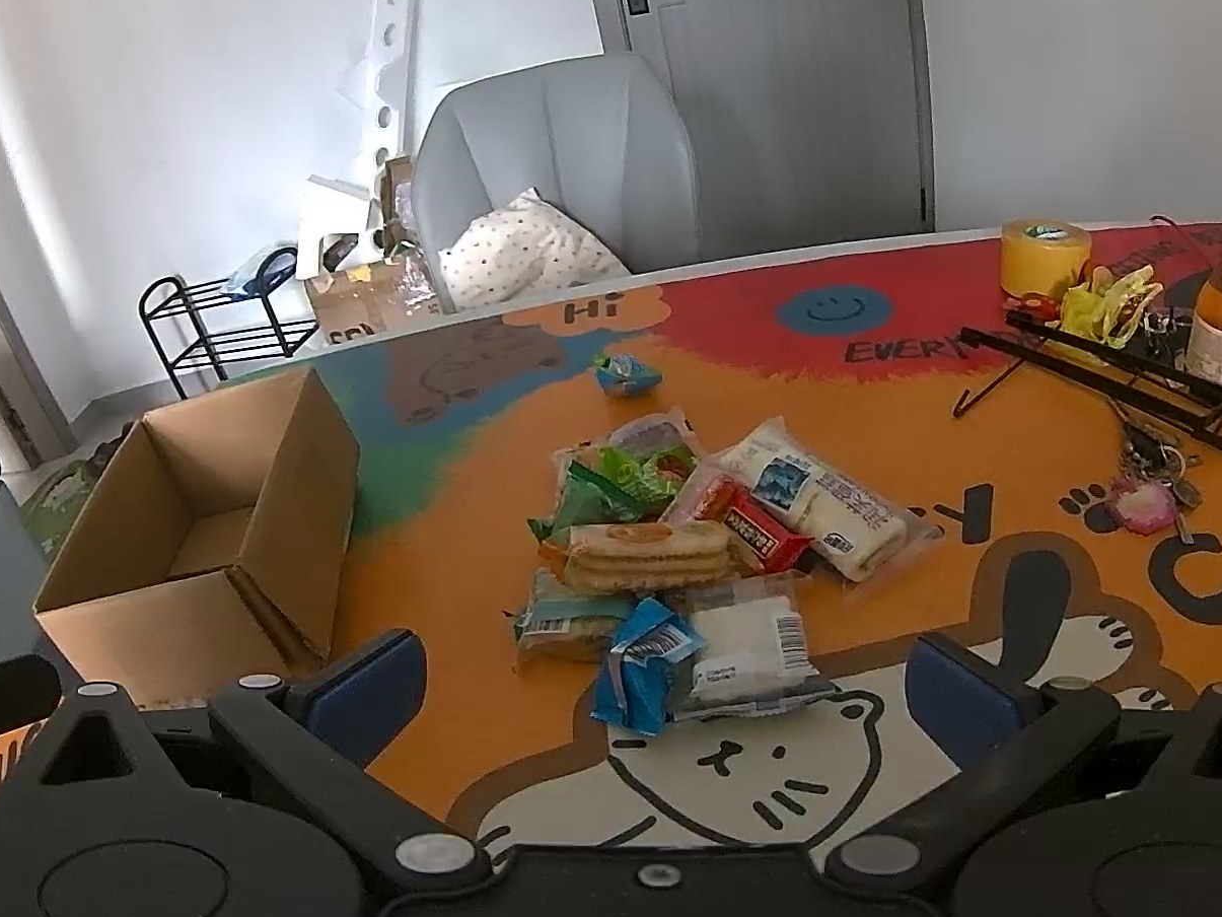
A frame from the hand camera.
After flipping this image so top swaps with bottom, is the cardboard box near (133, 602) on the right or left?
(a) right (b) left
b
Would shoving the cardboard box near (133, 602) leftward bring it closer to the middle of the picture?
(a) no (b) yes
a
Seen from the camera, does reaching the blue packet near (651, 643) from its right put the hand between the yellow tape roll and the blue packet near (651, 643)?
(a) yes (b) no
a
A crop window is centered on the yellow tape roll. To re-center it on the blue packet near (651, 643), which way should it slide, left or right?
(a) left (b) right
a
